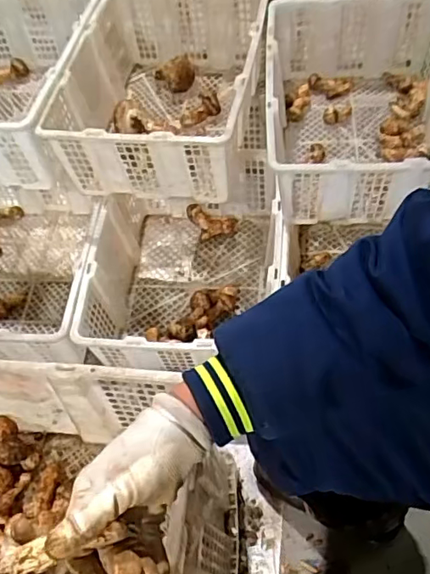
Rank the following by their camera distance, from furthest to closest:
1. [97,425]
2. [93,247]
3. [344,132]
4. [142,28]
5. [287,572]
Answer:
[142,28], [344,132], [93,247], [287,572], [97,425]

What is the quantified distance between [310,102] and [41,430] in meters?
0.861

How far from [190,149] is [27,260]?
0.518 m

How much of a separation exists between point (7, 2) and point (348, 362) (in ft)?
4.007

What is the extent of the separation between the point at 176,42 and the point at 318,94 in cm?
35.8

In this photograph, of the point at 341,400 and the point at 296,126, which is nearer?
the point at 341,400

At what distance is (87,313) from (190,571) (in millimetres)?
509

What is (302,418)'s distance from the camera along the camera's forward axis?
0.426 meters

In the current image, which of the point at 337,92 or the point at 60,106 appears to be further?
the point at 337,92

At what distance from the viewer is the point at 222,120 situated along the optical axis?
1215mm

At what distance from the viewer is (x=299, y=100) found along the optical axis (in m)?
1.190

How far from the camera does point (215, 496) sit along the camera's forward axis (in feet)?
2.758

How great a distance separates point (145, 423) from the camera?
0.414 m

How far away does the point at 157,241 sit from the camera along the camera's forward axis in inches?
49.55

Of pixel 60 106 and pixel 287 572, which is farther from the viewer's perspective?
pixel 60 106

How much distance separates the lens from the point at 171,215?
1.298m

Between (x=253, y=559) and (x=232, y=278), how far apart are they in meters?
0.573

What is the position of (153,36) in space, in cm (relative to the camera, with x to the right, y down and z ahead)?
(-13.6, -56.0, 131.2)

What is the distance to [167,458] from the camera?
15.83 inches

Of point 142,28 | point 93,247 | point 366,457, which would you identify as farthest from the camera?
point 142,28

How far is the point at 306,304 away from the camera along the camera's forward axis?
0.426 meters

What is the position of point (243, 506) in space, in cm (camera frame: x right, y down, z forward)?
(4.9, 37.3, 89.1)

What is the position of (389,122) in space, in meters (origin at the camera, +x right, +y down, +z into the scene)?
(0.360, -0.334, 1.146)
